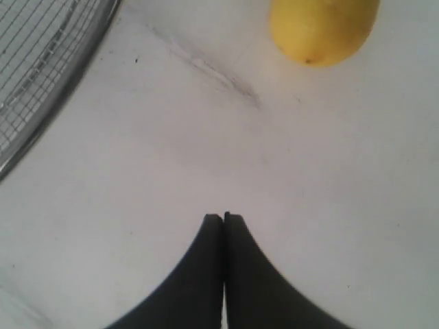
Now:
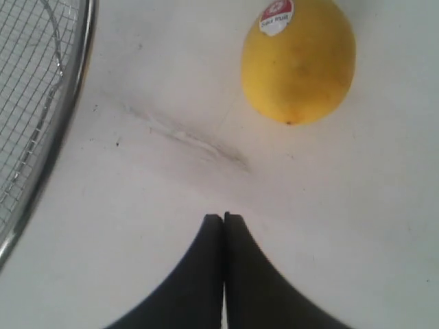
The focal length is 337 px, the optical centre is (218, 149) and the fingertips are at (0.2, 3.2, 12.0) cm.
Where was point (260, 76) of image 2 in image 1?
[293, 10]
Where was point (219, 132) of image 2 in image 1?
[235, 65]
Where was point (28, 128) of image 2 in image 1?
[51, 28]
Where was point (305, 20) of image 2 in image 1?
out of view
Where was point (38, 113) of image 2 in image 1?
[63, 14]
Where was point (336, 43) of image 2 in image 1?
out of view
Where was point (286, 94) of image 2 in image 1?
[314, 31]
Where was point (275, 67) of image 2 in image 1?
[310, 2]
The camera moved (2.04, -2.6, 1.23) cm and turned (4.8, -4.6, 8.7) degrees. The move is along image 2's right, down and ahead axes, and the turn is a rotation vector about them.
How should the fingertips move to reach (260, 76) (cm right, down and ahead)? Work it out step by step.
Match in image 1: (293, 10)
Lens distortion: small
Corrected for the turn = (293, 10) rotated by (-4.8, 4.6, -8.7) degrees = (299, 28)
Parallax in y = 28 - 76 = -48 px
Pixels from centre = 28 - 149 = -121 px
Depth = (focal length × move down - pixels from centre × move ahead) / parallax = (337 × (-2.6) - (-121) × 1.23) / (-48) = (-876.2 - (-148.83)) / (-48) = -727.37 / (-48) = 15.2 cm
Right of the camera = (x - centre x) × depth / focal length = (260 - 218) × 15.2 / 337 = 1.9 cm
Down from the camera = (y - centre y) × depth / focal length = (76 - 149) × 15.2 / 337 = -3.3 cm
Offset = (right, down, depth) - fingertips = (1.9, -3.3, 15.2) - (0.2, 3.2, 12.0) = (1.7, -6.5, 3.2) cm
Between the fingers? no
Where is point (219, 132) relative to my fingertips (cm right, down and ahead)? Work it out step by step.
Match in image 1: (235, 65)
Lens distortion: small
Corrected for the turn = (235, 65) rotated by (-4.8, 4.6, -8.7) degrees = (251, 90)
Parallax in y = 90 - 132 = -42 px
Pixels from centre = 90 - 149 = -59 px
Depth = (focal length × move down - pixels from centre × move ahead) / parallax = (337 × (-2.6) - (-59) × 1.23) / (-42) = (-876.2 - (-72.57)) / (-42) = -803.63 / (-42) = 19.1 cm
Right of the camera = (x - centre x) × depth / focal length = (219 - 218) × 19.1 / 337 = 0.1 cm
Down from the camera = (y - centre y) × depth / focal length = (132 - 149) × 19.1 / 337 = -1.0 cm
Offset = (right, down, depth) - fingertips = (0.1, -1.0, 19.1) - (0.2, 3.2, 12.0) = (-0.1, -4.2, 7.1) cm
Between the fingers? no
